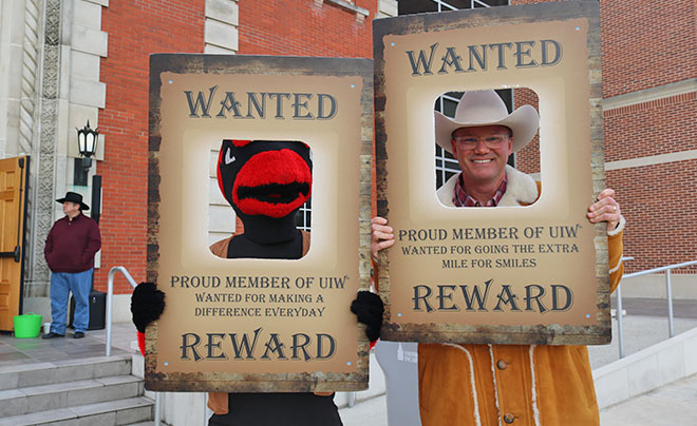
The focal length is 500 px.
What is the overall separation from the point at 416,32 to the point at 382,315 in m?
0.95

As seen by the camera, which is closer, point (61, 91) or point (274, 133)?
point (274, 133)

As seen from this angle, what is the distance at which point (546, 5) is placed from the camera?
160 cm

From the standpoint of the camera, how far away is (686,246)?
1213cm

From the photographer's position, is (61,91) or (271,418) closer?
(271,418)

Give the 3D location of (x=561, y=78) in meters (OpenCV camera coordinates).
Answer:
(0.67, -0.43, 1.59)

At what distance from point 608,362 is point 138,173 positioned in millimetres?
6676

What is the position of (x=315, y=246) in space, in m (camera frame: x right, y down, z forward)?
(-0.11, 0.11, 1.62)

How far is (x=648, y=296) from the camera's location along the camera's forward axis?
12.6 m

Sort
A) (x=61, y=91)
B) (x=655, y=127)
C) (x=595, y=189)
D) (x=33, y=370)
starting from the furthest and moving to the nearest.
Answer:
(x=655, y=127) > (x=61, y=91) > (x=33, y=370) > (x=595, y=189)

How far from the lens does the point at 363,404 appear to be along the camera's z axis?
4.52 meters

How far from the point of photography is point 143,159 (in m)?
7.61

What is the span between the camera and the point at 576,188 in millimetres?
1580

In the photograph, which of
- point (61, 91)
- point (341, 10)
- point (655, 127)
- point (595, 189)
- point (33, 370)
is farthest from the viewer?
point (655, 127)

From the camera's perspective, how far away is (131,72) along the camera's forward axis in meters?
7.58

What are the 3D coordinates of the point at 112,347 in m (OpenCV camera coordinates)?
(-2.54, 1.45, 5.43)

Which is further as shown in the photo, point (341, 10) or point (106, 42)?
point (341, 10)

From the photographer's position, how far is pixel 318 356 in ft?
5.24

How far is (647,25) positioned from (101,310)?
14.2 metres

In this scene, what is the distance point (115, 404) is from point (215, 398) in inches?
129

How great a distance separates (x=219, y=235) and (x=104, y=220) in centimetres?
162

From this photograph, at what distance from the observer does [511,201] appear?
5.64ft

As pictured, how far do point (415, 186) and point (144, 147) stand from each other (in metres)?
6.89
